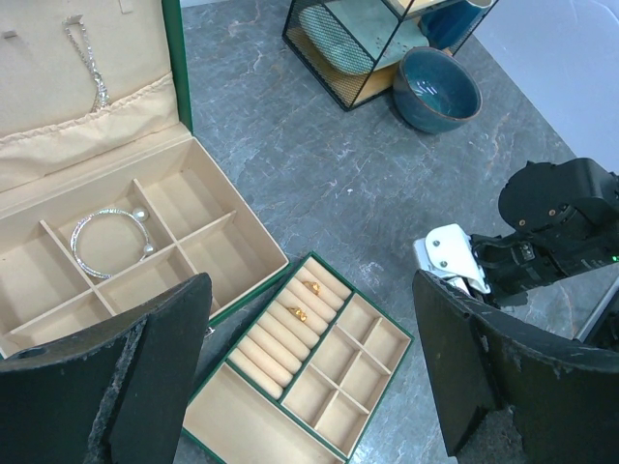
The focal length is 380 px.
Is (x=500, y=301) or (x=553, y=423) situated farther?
(x=500, y=301)

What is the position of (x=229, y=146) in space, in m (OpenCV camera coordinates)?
(-0.106, -0.108, 0.470)

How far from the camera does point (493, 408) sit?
0.272ft

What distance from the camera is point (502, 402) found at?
0.079m

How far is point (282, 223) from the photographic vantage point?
454 mm

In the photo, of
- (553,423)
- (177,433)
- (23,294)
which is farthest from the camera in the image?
(23,294)

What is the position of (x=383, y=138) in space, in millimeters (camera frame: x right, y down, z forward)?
(102, -142, 568)

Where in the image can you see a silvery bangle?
(108,240)

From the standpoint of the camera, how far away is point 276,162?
19.05 inches

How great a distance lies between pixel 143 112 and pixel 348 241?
26.7 cm

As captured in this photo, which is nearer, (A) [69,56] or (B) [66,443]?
(B) [66,443]

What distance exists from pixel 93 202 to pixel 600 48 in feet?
2.730

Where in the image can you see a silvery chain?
(89, 63)

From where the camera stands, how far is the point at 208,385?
35.3cm

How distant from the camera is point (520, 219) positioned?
11.55 inches

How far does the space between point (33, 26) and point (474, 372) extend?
325 millimetres

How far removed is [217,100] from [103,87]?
7.66 inches

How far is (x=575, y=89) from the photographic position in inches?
28.14

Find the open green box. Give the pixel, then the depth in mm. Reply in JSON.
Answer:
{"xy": [253, 241], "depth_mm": 404}

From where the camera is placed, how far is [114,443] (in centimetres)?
7.8
